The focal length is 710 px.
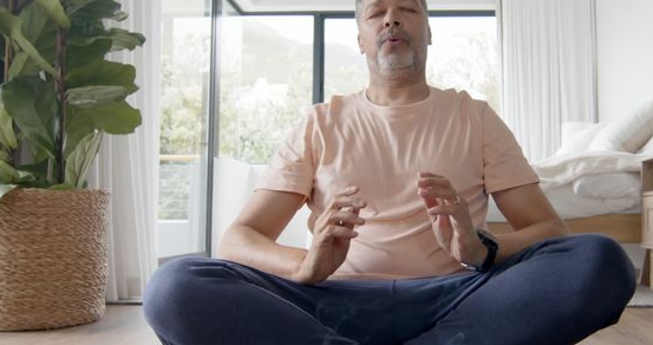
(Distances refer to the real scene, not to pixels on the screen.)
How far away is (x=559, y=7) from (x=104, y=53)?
450 cm

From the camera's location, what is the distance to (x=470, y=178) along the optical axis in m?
1.33

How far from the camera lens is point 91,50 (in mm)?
2575

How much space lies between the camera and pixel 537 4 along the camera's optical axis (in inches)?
236

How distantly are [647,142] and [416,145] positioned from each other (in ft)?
9.72

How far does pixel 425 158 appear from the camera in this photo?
1332 mm

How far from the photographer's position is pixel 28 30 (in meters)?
2.51

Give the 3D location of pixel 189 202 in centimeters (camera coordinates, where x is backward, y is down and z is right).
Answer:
(-554, 23, -102)

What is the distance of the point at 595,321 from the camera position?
1061 millimetres

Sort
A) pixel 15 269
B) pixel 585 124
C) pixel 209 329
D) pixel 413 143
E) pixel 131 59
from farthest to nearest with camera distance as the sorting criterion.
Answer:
pixel 585 124 → pixel 131 59 → pixel 15 269 → pixel 413 143 → pixel 209 329

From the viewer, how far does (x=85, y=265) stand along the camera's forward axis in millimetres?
2543

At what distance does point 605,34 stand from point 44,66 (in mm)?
4616

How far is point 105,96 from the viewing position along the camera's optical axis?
2519 millimetres

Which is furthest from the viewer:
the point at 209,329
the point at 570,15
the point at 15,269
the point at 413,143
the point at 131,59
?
the point at 570,15

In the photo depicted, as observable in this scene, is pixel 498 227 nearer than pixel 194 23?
Yes

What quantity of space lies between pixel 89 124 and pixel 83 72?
181 mm

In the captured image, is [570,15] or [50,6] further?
[570,15]

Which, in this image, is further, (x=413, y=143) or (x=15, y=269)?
(x=15, y=269)

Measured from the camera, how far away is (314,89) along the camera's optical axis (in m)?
6.45

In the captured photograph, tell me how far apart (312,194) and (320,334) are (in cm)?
45

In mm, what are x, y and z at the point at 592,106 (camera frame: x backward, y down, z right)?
(-5865, -562, 2278)

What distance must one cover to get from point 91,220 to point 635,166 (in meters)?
2.55

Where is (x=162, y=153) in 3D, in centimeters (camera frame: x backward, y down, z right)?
(-482, -13, -106)
